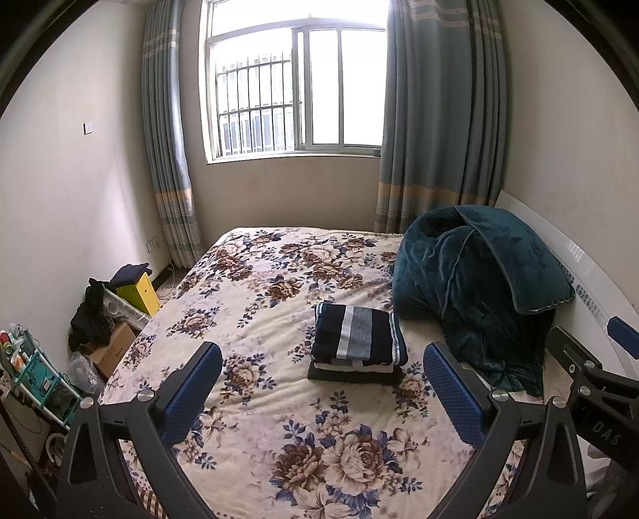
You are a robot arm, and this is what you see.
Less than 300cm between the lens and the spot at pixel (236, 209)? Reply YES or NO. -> YES
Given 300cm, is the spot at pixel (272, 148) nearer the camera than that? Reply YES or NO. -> YES
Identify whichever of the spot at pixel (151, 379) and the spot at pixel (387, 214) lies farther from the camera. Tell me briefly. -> Probably the spot at pixel (387, 214).
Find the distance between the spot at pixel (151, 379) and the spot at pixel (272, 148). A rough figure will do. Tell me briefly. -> About 185cm, straight-line.
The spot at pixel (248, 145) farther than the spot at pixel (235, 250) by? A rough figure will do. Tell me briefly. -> Approximately 39cm.
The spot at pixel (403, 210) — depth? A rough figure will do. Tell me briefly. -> I'd estimate 166cm.
